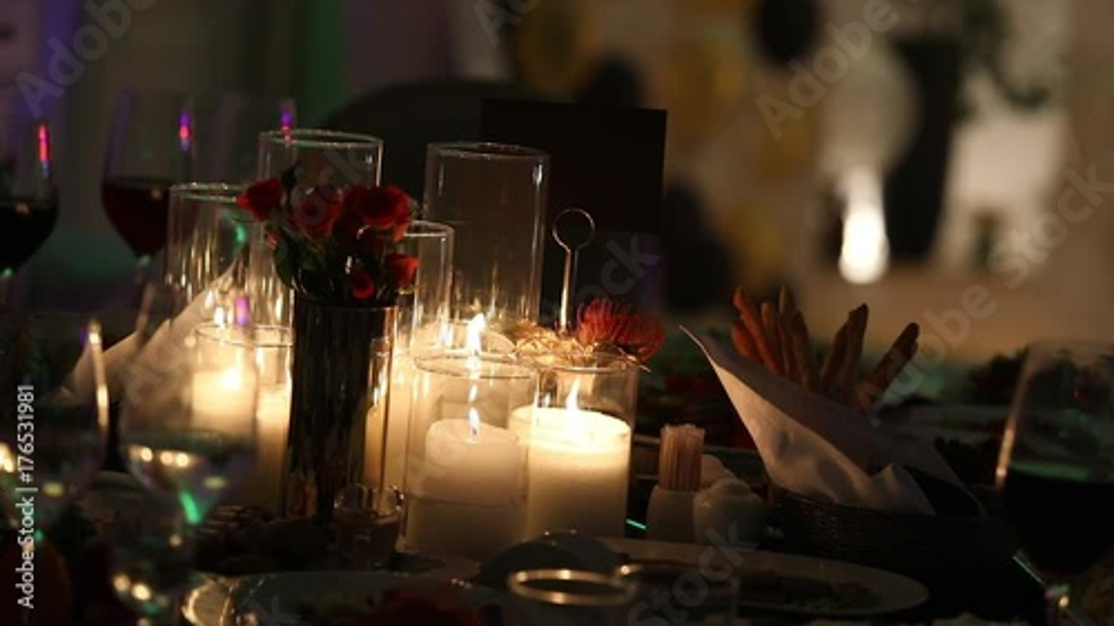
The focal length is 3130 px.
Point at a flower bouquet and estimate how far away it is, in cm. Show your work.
Pixel: (333, 319)
Edges: (328, 515), (337, 186)
Size in the image = √((337 − 328)² + (515 − 186)²) = 329 px
Physical size ≈ 22.9 cm
Distance = focal length × physical size ÷ size in the image = 3130 × 22.9 ÷ 329 = 217.9 cm
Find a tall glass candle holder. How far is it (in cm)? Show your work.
Pixel: (408, 344)
Edges: (384, 491), (440, 223)
Size in the image = √((440 − 384)² + (491 − 223)²) = 274 px
Physical size ≈ 19.9 cm
Distance = focal length × physical size ÷ size in the image = 3130 × 19.9 ÷ 274 = 227.3 cm
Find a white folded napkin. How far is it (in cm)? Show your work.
Pixel: (825, 439)
Edges: (682, 328), (932, 506)
Size in the image = √((932 − 682)² + (506 − 328)²) = 307 px
Physical size ≈ 21.7 cm
Distance = focal length × physical size ÷ size in the image = 3130 × 21.7 ÷ 307 = 221.2 cm
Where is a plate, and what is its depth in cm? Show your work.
Pixel: (794, 580)
Edges: (604, 540), (923, 602)
Size in the image = √((923 − 604)² + (602 − 540)²) = 325 px
Physical size ≈ 21.4 cm
Distance = focal length × physical size ÷ size in the image = 3130 × 21.4 ÷ 325 = 206.1 cm
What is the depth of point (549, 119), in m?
2.503
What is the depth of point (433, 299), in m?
2.284
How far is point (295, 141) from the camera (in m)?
2.347
